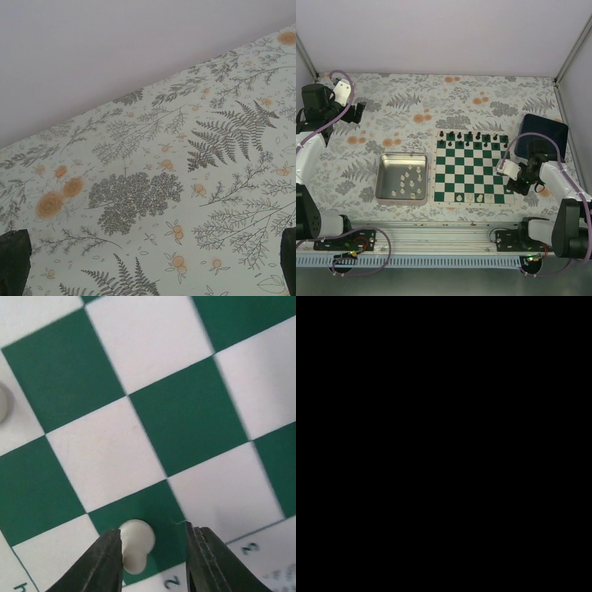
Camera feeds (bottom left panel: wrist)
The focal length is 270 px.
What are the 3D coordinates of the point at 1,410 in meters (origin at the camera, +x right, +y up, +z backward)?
(-0.057, 0.013, -0.107)

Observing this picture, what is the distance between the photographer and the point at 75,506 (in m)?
0.115

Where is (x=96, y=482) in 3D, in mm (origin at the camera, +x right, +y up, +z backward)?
(-21, -16, -113)

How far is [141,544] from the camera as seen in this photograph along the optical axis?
0.350 feet

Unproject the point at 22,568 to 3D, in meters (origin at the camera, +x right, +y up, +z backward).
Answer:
(-0.055, -0.055, -0.120)

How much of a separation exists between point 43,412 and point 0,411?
0.052ft

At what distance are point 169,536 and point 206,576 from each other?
47 mm

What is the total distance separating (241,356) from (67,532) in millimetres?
101

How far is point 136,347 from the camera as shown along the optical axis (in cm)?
10.5

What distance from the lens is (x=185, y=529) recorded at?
0.113 m

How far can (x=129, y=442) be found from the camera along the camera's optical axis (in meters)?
0.110

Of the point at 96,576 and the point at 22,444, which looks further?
the point at 22,444

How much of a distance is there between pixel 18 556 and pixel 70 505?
34mm

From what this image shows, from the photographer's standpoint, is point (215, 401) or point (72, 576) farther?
point (215, 401)

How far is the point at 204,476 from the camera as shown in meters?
0.111

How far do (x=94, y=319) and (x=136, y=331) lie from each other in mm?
17

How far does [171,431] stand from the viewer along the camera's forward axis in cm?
10.9

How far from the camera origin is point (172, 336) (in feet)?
0.340

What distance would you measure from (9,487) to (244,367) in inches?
4.22

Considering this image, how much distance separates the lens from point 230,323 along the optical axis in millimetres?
102
